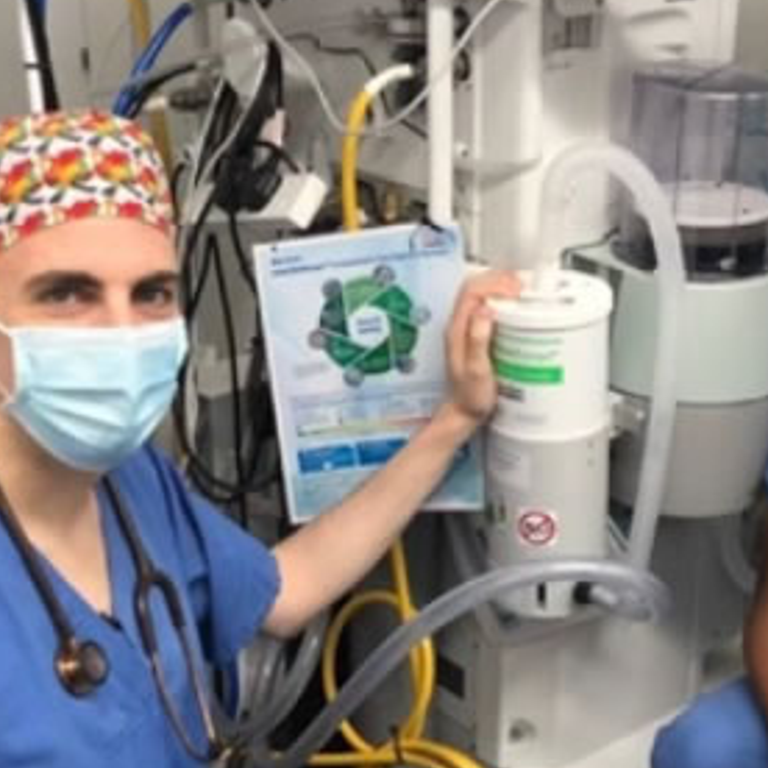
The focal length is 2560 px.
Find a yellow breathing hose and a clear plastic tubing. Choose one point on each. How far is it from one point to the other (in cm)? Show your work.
Yellow breathing hose: at (418, 719), depth ≈ 273.7 cm
Clear plastic tubing: at (663, 321), depth ≈ 253.3 cm
Gap in the image plane ≈ 48.3 cm
Depth gap = 273.7 − 253.3 = 20.4 cm
Straight-line distance = √(gap in the image plane² + depth gap²) = √(48.3² + 20.4²) = 52.4 cm
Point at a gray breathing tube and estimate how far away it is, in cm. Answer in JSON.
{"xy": [449, 610], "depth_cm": 250.5}
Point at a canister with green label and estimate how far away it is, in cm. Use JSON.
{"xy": [549, 429], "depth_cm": 249.0}
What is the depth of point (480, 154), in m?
2.54
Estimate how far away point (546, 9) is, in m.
2.47
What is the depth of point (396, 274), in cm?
252.0
